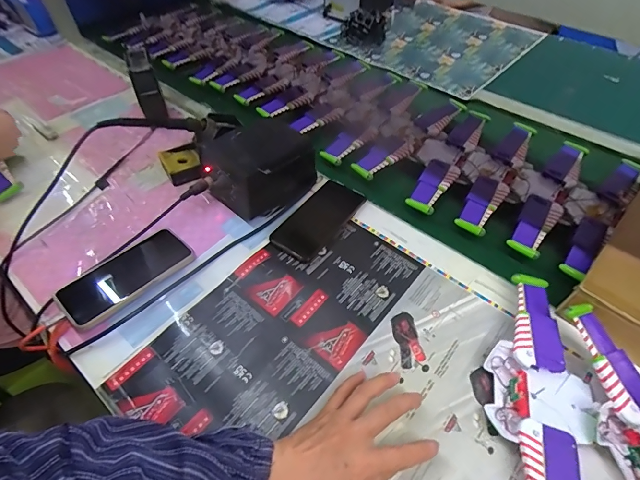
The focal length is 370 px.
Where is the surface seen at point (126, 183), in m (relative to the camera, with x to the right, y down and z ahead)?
(-0.315, -0.092, 0.599)

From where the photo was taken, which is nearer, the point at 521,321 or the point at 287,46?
the point at 521,321

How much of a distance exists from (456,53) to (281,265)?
30.06 inches

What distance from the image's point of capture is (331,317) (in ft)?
1.53

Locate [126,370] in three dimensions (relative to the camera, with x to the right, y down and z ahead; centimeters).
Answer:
(-22.3, 15.0, 42.5)

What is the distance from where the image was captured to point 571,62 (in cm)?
86.8

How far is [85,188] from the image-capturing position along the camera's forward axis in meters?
0.59

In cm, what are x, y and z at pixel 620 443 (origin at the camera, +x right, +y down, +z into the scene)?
(29.3, 19.8, 35.9)

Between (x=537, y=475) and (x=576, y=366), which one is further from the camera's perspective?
(x=576, y=366)

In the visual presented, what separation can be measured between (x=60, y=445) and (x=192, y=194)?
1.138ft

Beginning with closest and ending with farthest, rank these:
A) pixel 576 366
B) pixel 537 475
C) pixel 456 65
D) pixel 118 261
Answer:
1. pixel 537 475
2. pixel 576 366
3. pixel 118 261
4. pixel 456 65

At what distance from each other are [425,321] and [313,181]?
0.29m

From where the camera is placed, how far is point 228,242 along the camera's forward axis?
1.755 ft

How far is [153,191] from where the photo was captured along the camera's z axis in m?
0.61

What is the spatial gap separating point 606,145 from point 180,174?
0.78 meters

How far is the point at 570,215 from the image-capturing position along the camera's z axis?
0.54 meters

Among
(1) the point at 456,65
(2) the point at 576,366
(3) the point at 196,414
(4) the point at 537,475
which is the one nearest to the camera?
(4) the point at 537,475

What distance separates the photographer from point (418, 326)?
461mm

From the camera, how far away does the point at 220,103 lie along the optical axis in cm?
76.1

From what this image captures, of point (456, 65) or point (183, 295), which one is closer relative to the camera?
point (183, 295)

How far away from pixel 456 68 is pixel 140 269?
0.81 metres

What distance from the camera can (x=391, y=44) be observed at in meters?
0.96

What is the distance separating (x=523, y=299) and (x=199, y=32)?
975 mm
